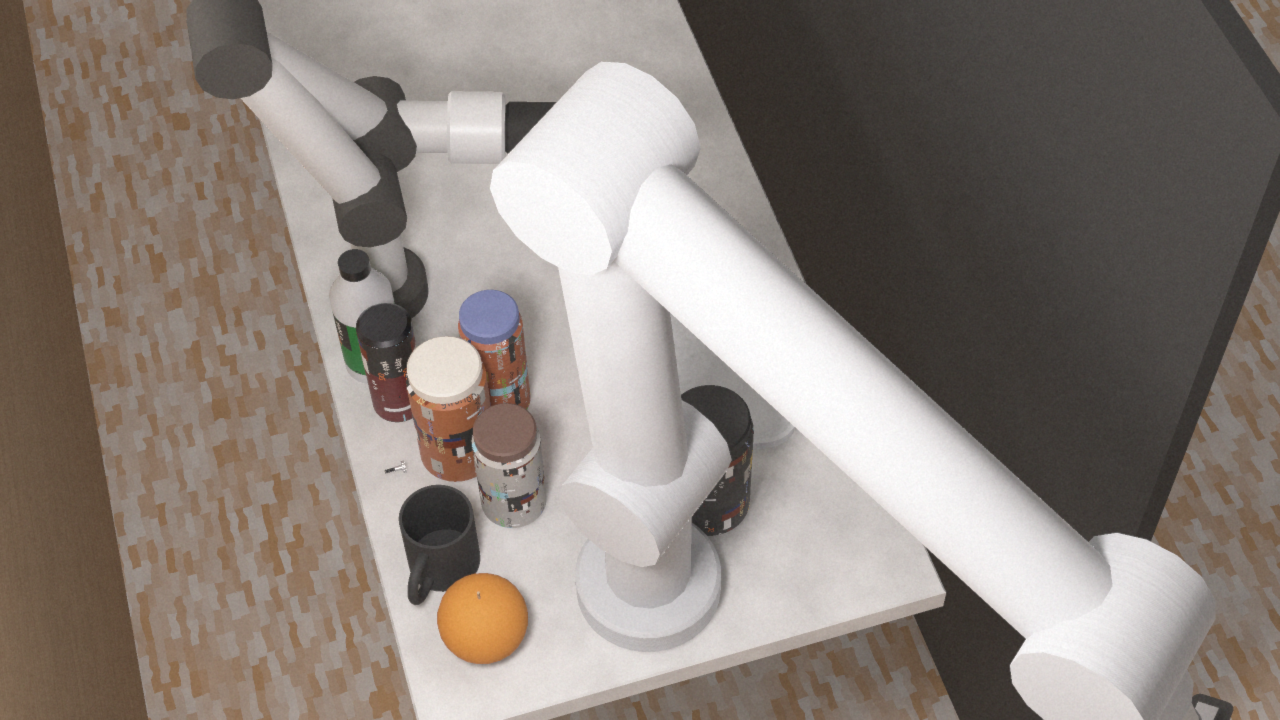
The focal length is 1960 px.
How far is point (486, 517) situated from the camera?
1.88 meters

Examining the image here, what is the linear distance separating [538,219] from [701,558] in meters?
0.55

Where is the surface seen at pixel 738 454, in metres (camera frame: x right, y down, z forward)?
(0.088, 0.085, 1.759)

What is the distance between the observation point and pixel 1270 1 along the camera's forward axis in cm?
332.8

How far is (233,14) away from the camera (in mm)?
1679

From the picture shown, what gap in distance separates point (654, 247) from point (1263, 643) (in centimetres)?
160.0

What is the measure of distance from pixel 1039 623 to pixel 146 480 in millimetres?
1766

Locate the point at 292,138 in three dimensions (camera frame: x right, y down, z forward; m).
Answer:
(-0.316, -0.202, 1.781)

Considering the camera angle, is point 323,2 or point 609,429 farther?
point 323,2

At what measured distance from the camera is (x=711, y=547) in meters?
1.81

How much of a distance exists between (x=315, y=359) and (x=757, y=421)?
1.16 meters

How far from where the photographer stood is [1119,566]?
134.5cm

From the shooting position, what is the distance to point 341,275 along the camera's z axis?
6.098 ft

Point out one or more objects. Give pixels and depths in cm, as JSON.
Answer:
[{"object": "jar", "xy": [509, 465], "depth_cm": 177.7}, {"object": "can", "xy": [387, 358], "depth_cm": 184.8}]

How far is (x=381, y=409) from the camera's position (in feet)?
6.32

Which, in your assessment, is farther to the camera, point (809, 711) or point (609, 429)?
point (809, 711)

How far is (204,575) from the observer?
2714 millimetres

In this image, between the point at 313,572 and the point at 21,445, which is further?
the point at 313,572
